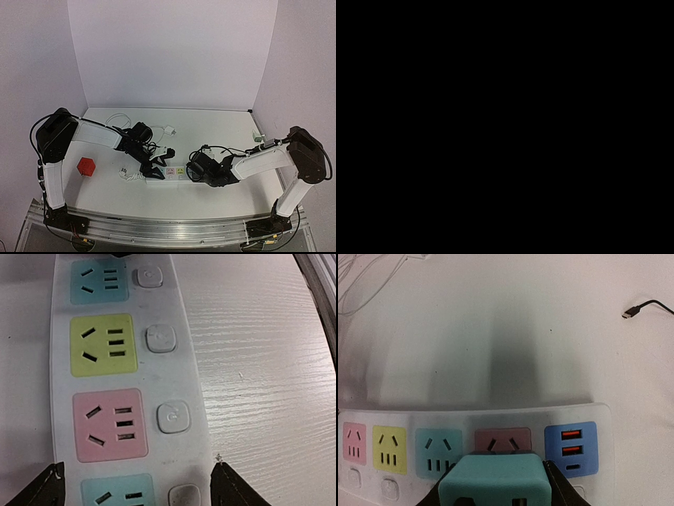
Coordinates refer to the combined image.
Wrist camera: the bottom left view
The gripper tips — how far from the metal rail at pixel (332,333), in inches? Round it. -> 9 in, roughly.
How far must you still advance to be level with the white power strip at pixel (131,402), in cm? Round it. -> Roughly 3 cm.
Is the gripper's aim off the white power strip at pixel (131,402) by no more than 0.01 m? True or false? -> False.
